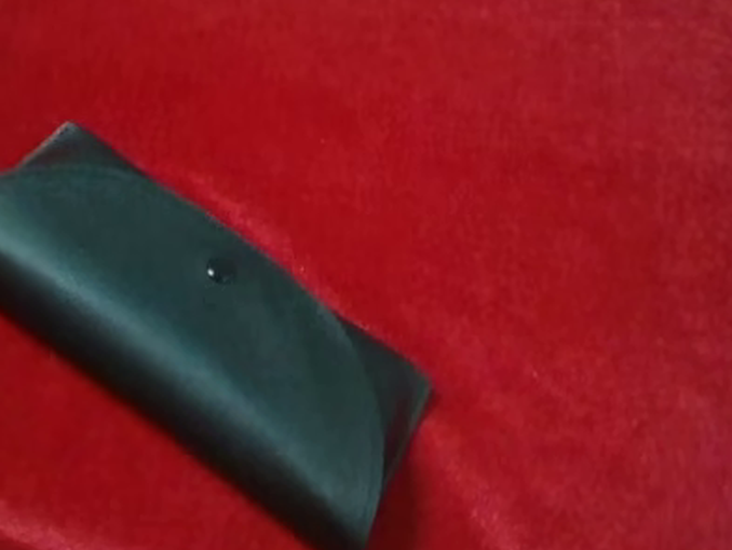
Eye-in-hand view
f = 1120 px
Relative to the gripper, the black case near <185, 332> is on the left.
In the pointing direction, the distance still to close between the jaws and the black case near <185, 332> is 0.213 m.
